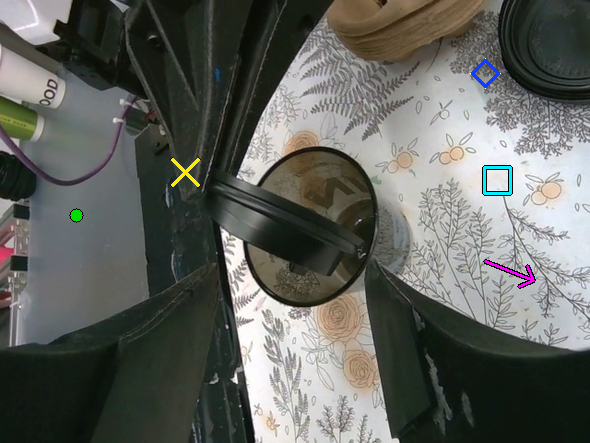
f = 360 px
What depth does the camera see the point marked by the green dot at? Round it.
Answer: 59 centimeters.
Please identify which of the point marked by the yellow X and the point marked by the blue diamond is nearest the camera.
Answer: The point marked by the yellow X.
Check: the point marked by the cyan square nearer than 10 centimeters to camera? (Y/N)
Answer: N.
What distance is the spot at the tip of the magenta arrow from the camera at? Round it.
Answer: 21 centimeters.
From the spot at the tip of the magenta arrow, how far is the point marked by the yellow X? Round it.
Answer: 20 centimeters.
